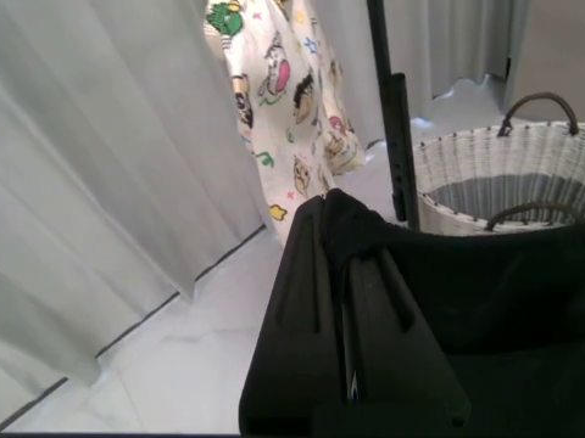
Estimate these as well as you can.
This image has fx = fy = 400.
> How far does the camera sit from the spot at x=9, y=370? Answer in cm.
Looks like 110.8 cm.
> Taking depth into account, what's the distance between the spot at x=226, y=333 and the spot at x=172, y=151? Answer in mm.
Close to 568 mm.
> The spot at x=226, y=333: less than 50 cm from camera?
No
